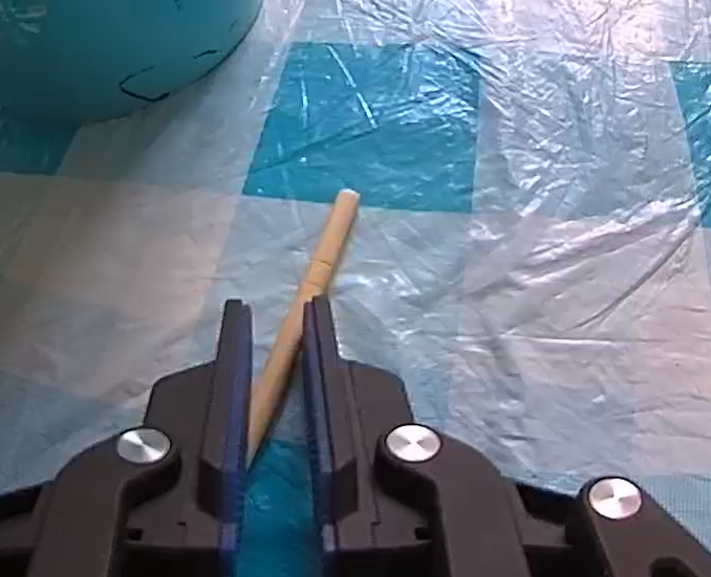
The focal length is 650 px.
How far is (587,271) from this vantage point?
0.437ft

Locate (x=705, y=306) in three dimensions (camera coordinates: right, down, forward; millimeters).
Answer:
(75, 7, 125)

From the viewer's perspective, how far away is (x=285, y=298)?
13.8cm

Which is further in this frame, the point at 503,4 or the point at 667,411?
the point at 503,4

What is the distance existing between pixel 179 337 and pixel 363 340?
0.039m

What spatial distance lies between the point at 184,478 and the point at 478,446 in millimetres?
59

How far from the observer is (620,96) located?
15.4cm

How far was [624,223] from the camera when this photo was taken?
137mm

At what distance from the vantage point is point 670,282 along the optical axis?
0.129 metres

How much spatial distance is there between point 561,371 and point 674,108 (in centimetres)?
8.0

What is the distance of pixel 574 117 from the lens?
153 millimetres

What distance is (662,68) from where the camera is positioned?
15.7 centimetres

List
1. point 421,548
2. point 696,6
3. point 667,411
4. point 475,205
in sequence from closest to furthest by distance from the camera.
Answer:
point 421,548, point 667,411, point 475,205, point 696,6

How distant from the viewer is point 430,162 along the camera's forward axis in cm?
15.1

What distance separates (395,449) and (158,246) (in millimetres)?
86

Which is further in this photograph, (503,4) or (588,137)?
(503,4)

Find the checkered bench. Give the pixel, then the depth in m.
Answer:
(596, 114), 0.152 m

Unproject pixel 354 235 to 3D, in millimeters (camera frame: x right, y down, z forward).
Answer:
(0, -12, 144)
